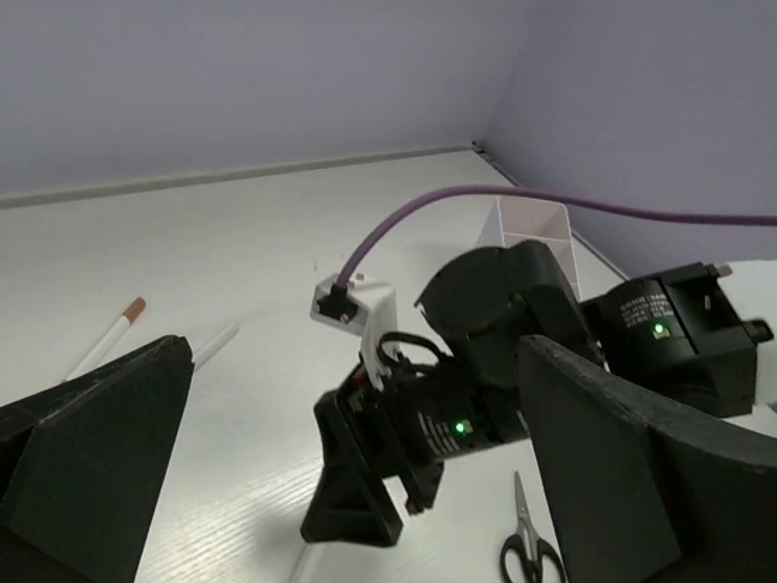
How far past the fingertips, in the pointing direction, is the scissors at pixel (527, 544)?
Approximately 4.5cm.

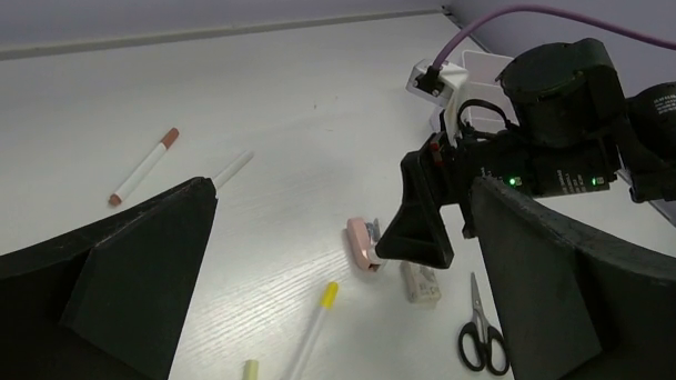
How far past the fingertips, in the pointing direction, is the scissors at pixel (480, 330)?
Approximately 5.5cm.

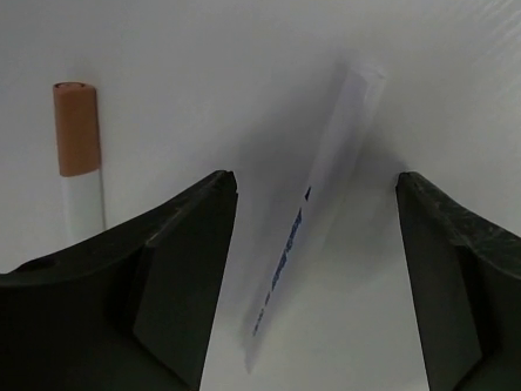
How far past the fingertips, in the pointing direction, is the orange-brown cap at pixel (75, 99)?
Approximately 2.0cm.

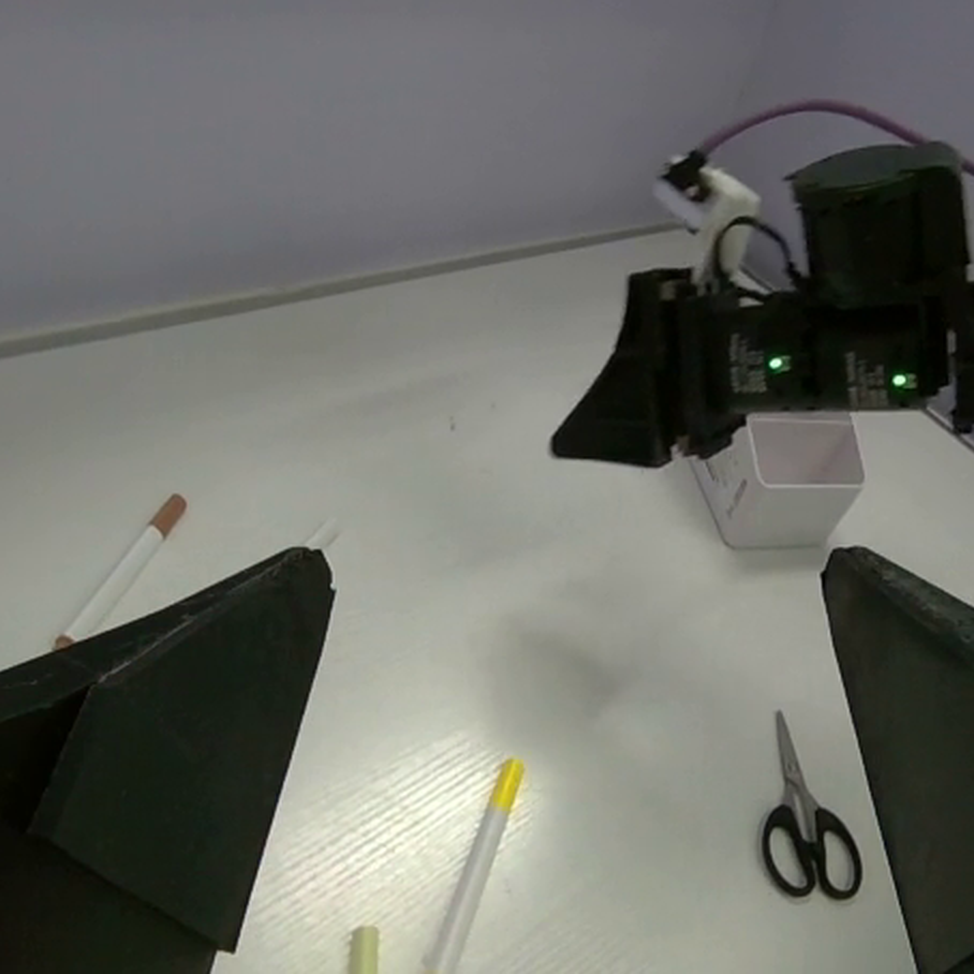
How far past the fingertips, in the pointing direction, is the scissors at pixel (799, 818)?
Approximately 7.0cm.

